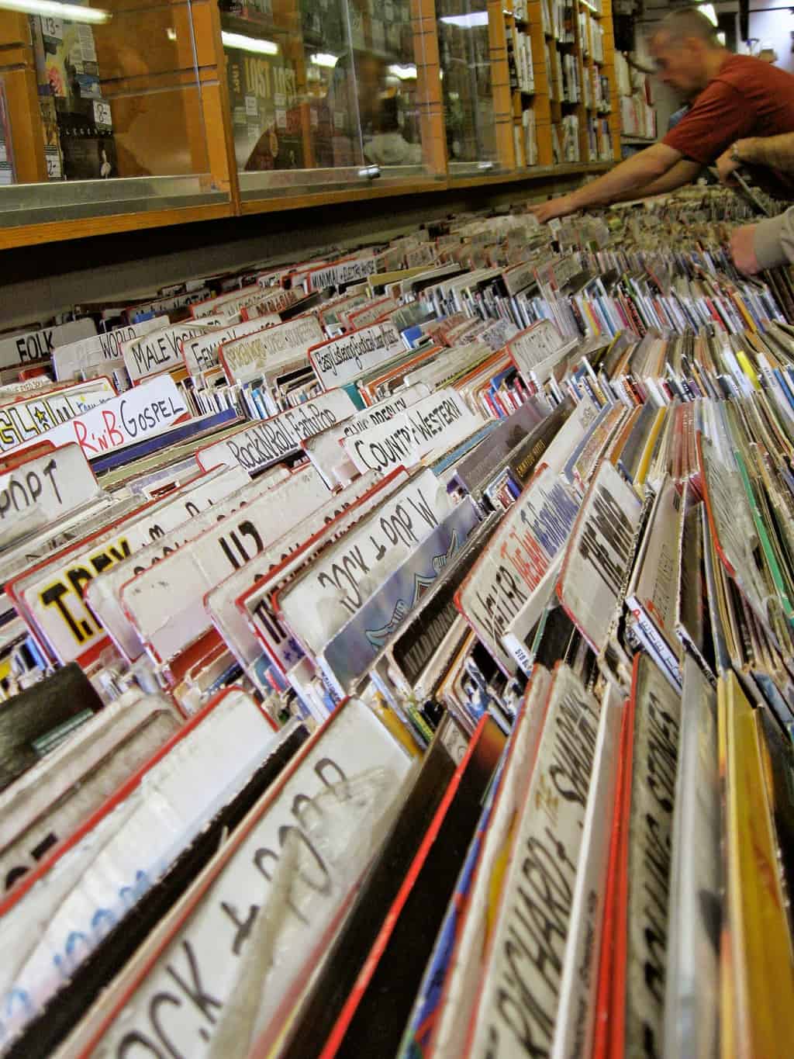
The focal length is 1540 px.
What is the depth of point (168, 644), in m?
1.562
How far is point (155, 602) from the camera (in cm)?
156.2
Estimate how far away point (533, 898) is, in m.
1.331
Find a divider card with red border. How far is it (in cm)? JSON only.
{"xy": [95, 556], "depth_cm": 160.2}
